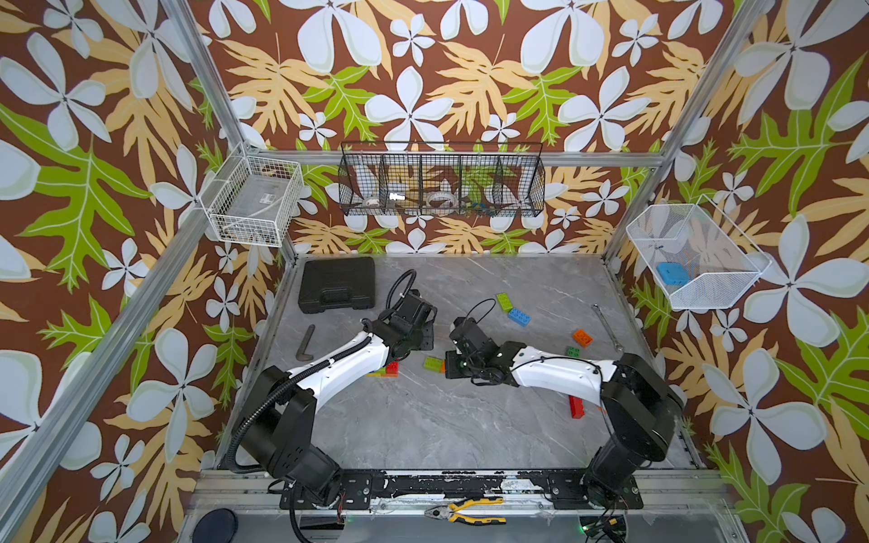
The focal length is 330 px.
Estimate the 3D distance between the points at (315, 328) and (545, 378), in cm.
73.3
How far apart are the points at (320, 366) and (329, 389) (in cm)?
3.7
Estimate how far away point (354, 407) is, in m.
0.882
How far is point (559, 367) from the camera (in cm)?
55.3
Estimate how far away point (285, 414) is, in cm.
43.7
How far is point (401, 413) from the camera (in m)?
0.880
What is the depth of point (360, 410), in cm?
87.8
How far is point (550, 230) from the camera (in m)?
1.187
